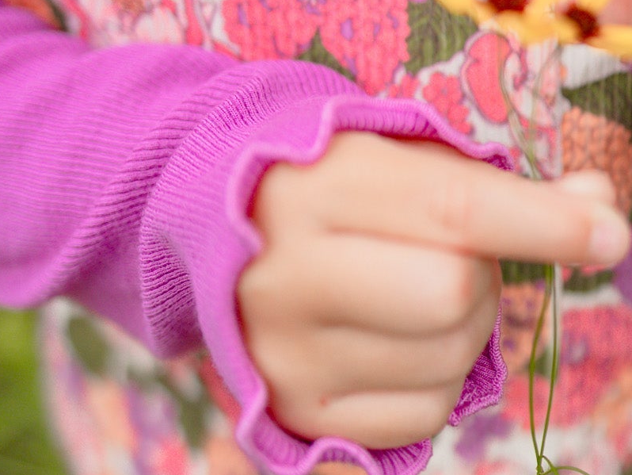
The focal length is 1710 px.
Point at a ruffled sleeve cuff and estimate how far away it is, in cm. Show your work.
Pixel: (244, 243)
Opposite edges: (256, 67), (318, 463)
Span in pixels = √((318 − 256)² + (463 − 67)²) = 401 px
Actual span ≈ 7.4 cm
Distance = focal length × actual span / span in pixels = 1710 × 7.4 / 401 = 31.6 cm
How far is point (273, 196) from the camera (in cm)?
31.1
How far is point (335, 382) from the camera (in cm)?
31.6
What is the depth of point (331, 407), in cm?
31.9
